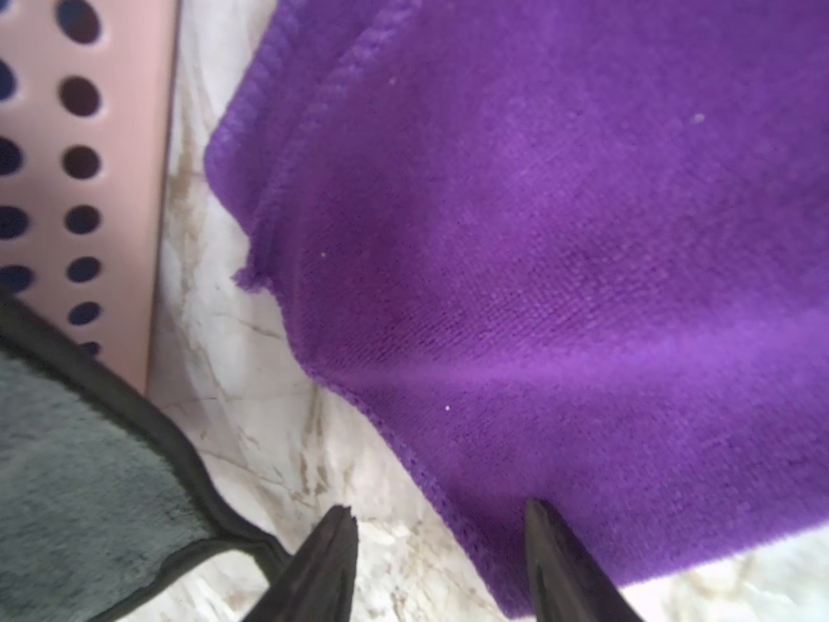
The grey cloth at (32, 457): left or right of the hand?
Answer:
Left.
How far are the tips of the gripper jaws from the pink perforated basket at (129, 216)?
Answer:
12.2 cm.
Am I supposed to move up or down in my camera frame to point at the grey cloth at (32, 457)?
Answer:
Up.
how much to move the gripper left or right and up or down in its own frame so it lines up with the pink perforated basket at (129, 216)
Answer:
9.2 cm left; 6.8 cm up.
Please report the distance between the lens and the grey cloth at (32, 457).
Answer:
8.6 cm.
